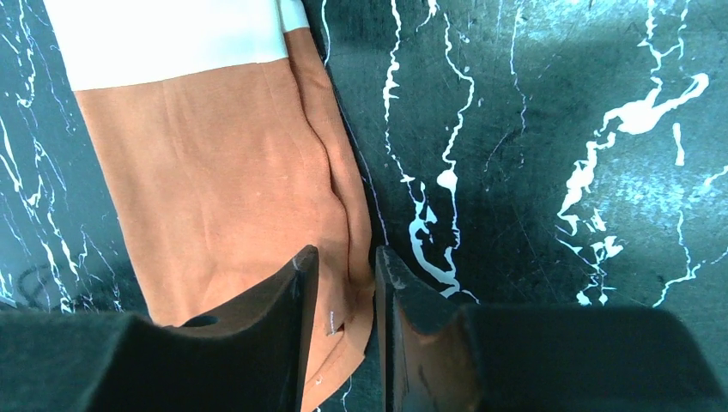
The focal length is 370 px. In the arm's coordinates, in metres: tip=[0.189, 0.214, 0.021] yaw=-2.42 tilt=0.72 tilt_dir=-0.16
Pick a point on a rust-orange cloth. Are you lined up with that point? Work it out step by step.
Rust-orange cloth: pixel (215, 154)
Spot straight below the gripper: (347, 251)
Error right in the picture ≈ -0.067 m
Error up in the picture ≈ 0.034 m
Picture right, in the arm's axes = (cos(yaw), sin(yaw)) = (cos(-2.42), sin(-2.42)) = (-0.751, -0.661)
Picture up, in the arm's axes = (-sin(yaw), cos(yaw)) = (0.661, -0.751)
Move = error right * picture right + error up * picture up = -0.067 * (-0.751, -0.661) + 0.034 * (0.661, -0.751) = (0.073, 0.019) m
Target = tip + move = (0.189, 0.214) + (0.073, 0.019) = (0.262, 0.233) m
Length of the move = sqrt(0.073^2 + 0.019^2) = 0.075 m
Lined up (within 0.02 m)? 0.075 >= 0.02, so no
